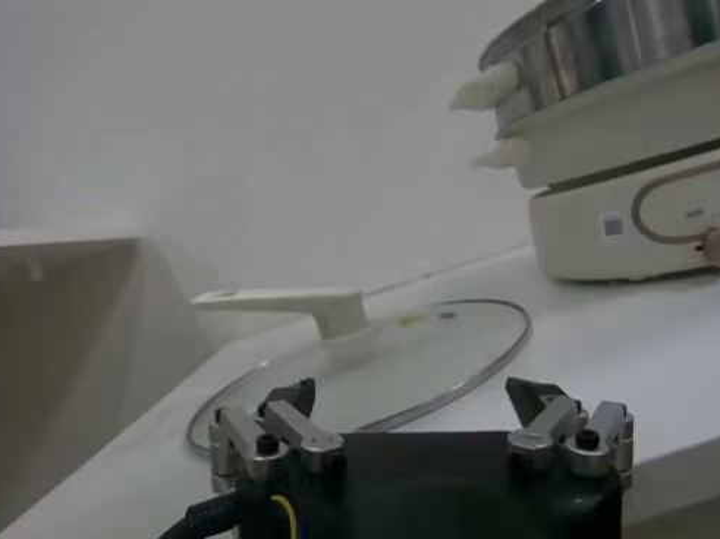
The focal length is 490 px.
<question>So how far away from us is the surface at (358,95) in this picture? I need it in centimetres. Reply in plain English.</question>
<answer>The distance from the camera to the surface at (358,95) is 77.0 centimeters.</answer>
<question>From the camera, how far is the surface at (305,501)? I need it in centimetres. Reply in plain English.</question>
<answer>The surface at (305,501) appears at a camera distance of 13.5 centimeters.</answer>
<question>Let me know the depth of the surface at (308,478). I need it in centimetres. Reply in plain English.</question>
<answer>In camera coordinates, the surface at (308,478) has a depth of 14.7 centimeters.</answer>
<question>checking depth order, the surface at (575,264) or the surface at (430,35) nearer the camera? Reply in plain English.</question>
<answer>Of the surface at (575,264) and the surface at (430,35), the shallower in depth is the surface at (575,264).</answer>
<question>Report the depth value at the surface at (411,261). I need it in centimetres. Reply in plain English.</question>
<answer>The distance between the lens and the surface at (411,261) is 79.8 centimeters.</answer>
